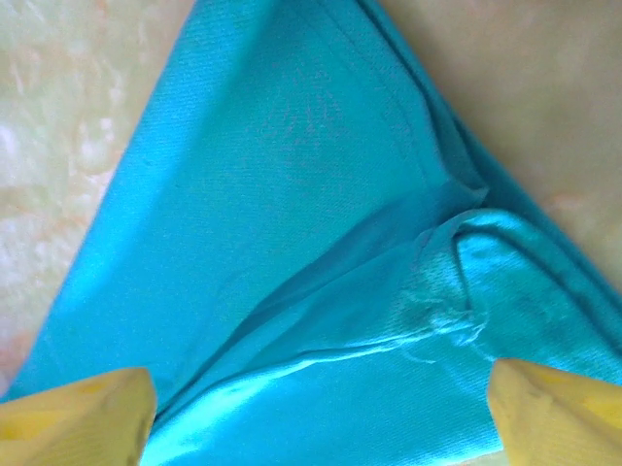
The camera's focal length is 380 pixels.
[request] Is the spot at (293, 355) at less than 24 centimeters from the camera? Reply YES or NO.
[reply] YES
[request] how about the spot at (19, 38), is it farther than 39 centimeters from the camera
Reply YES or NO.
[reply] NO
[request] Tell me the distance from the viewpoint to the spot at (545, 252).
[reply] approx. 11.3 centimeters
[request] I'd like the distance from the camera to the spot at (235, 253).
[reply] approx. 18.4 centimeters
